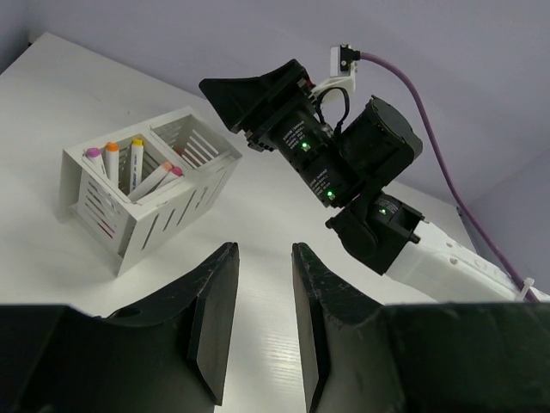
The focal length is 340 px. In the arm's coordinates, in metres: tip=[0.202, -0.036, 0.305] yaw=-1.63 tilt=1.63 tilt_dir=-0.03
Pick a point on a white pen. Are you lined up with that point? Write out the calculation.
White pen: pixel (136, 154)
Spot straight below the gripper: (139, 401)
Gap right in the picture: about -0.088 m
Gap up in the picture: about 0.231 m
Picture right, in the arm's axes = (cos(yaw), sin(yaw)) = (cos(-1.63), sin(-1.63)) = (-0.059, -0.998)
Picture up, in the arm's axes = (-sin(yaw), cos(yaw)) = (0.998, -0.059)
Move = gap right * picture right + gap up * picture up = -0.088 * (-0.059, -0.998) + 0.231 * (0.998, -0.059) = (0.236, 0.074) m
New position = tip + move = (0.202, -0.036) + (0.236, 0.074) = (0.438, 0.038) m
Length of the move = sqrt(0.236^2 + 0.074^2) = 0.247 m
Lined up (within 0.02 m)? 0.247 >= 0.02, so no
